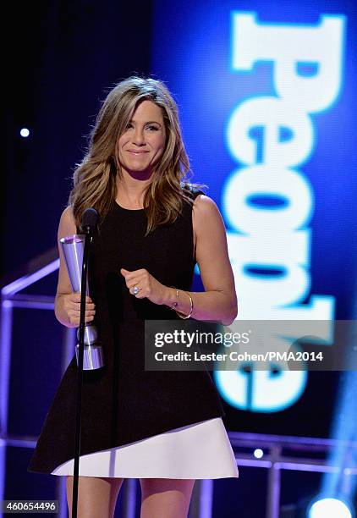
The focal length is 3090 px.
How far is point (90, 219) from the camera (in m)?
7.11
